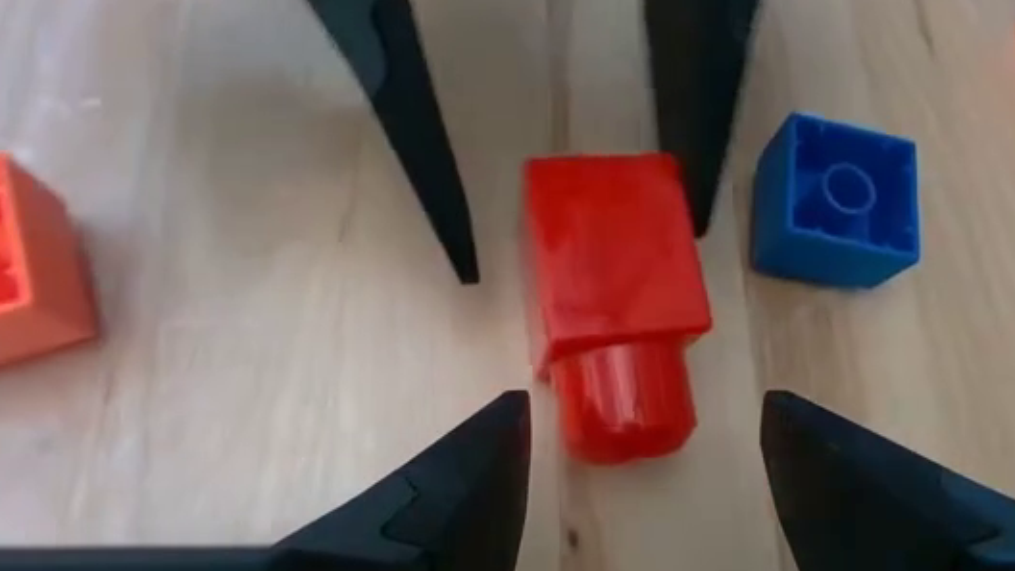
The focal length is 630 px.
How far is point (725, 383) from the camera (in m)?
0.14
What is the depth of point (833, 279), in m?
0.15
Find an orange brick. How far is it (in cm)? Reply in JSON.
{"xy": [18, 256], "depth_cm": 10.7}
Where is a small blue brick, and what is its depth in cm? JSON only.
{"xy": [837, 195], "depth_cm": 14.7}
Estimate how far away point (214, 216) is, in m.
0.14
